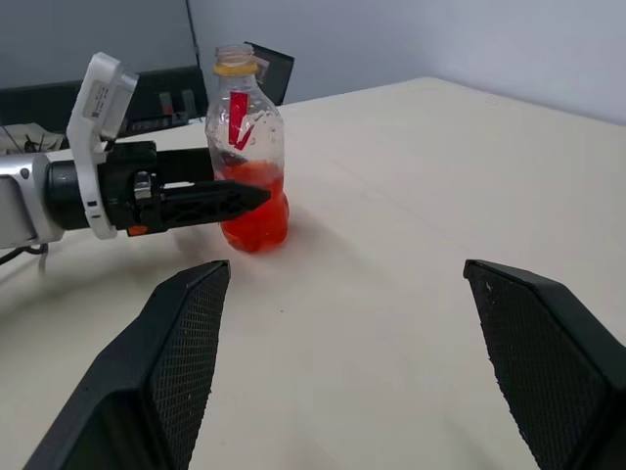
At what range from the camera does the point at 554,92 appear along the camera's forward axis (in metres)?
0.608

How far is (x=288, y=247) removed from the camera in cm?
32.9

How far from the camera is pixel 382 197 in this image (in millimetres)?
392

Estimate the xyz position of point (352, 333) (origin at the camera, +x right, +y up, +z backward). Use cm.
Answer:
(2.9, -6.1, -24.6)

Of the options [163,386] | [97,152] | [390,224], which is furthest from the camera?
[390,224]

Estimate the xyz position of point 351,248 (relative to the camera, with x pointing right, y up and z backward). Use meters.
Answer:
(0.038, -0.008, -0.324)

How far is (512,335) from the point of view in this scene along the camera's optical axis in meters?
0.081

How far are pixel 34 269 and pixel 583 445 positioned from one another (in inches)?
14.88

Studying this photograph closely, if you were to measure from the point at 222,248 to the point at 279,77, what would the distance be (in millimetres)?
579

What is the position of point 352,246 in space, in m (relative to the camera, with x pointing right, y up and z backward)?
(0.039, -0.007, -0.326)

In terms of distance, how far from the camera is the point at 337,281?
0.289 m

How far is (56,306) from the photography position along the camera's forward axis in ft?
0.931

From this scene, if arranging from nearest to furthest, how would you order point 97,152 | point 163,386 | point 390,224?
point 163,386 → point 97,152 → point 390,224

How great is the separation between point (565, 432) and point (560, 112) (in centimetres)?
68.3

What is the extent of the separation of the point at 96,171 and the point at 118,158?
0.018m

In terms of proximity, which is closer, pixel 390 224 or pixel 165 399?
pixel 165 399

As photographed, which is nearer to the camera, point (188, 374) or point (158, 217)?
point (188, 374)

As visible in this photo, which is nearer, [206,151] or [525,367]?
[525,367]

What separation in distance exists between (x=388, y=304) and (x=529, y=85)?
0.579m

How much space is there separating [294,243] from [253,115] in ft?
0.383

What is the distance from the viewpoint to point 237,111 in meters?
0.258

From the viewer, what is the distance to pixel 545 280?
7.9cm

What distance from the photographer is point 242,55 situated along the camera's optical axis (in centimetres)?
25.5
